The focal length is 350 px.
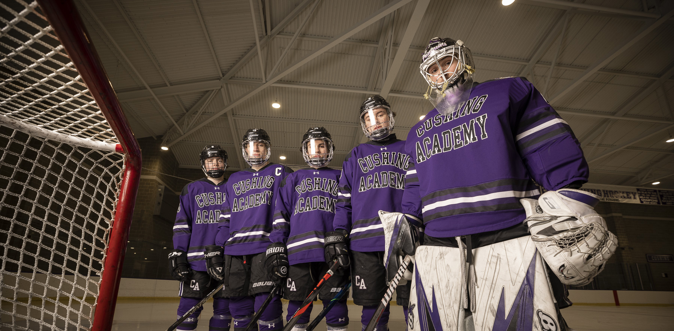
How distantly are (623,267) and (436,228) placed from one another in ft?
40.1

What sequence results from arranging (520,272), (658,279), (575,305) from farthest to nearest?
(658,279) > (575,305) > (520,272)

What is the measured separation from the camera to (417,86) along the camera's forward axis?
820 cm

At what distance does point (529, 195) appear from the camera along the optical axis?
3.94 ft

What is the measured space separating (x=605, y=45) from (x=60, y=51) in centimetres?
929

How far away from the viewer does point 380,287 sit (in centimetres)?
207

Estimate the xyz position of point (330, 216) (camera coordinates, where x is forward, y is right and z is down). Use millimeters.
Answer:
(2605, -46, 381)

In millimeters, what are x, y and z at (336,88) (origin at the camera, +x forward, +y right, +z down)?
(8078, -22, -1784)

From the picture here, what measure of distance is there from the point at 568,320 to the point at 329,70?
623 centimetres

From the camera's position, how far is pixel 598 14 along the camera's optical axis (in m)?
6.69

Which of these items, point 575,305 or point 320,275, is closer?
point 320,275

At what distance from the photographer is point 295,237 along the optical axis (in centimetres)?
254

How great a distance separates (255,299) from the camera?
2.60m

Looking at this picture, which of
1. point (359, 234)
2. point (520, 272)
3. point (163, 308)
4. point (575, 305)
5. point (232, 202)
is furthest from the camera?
point (575, 305)

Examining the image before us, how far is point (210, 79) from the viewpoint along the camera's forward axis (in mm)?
7977

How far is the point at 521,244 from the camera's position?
1.08 meters

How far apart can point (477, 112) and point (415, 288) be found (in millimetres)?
698

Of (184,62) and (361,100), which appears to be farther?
(361,100)

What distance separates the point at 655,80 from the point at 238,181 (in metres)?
10.2

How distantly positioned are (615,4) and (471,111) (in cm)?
751

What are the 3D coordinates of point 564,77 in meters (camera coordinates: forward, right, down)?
(8.20, 5.31, -2.05)

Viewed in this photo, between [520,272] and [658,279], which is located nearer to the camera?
[520,272]

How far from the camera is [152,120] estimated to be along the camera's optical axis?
9102 millimetres
